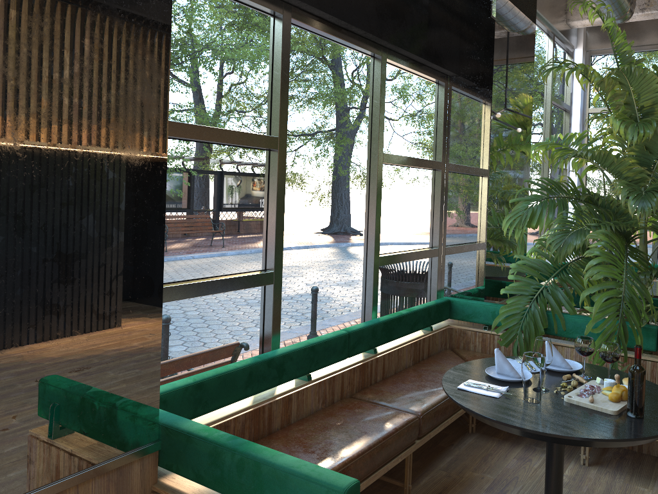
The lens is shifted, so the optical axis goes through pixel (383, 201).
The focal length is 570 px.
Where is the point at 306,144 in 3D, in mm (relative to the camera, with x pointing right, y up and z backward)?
(-437, 324, -3250)

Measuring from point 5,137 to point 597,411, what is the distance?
2393 millimetres

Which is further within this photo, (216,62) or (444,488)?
(444,488)

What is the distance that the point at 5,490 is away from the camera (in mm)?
1547

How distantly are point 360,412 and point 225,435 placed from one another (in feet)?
4.32

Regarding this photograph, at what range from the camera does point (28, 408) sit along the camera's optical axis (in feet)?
5.22

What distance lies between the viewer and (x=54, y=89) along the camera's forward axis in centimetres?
162

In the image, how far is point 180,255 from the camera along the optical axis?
2541mm

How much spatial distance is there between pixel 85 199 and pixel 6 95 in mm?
351

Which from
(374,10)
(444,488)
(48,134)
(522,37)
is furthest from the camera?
(522,37)

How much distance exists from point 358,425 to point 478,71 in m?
2.84

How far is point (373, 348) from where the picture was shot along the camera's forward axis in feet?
11.7

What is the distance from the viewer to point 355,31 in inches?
136

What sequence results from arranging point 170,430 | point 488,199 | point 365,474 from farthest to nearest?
point 488,199 → point 365,474 → point 170,430

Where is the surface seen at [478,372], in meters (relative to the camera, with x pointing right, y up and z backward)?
(0.49, -0.88, -2.93)

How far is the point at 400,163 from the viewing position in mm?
4037

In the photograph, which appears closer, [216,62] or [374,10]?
[216,62]

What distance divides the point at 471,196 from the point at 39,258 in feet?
11.1

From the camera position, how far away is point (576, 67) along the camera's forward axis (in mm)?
4397

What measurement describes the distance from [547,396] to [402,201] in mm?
1925

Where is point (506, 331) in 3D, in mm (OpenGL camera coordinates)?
(877, -925, -4054)

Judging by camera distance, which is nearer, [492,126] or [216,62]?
[216,62]

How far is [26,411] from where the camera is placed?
1586 millimetres
